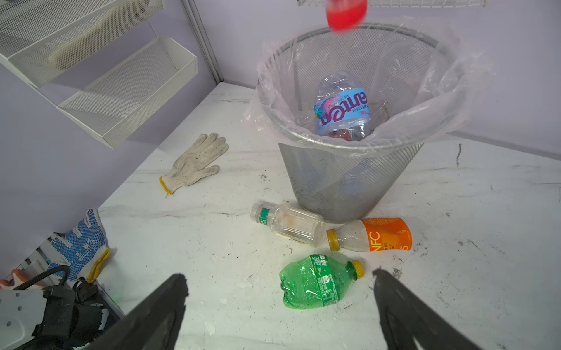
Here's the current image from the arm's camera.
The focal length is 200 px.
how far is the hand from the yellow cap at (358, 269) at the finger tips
33.3 centimeters away.
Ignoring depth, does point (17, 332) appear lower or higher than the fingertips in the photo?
In the photo, point (17, 332) appears lower than the fingertips.
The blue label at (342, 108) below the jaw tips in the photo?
No.
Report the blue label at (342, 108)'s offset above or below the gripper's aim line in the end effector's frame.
It's 2.5 centimeters up.
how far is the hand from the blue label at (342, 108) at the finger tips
28.9 centimeters away.
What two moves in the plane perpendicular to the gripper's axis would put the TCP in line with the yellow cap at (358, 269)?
Go 15.3 centimeters right and 23.1 centimeters down.
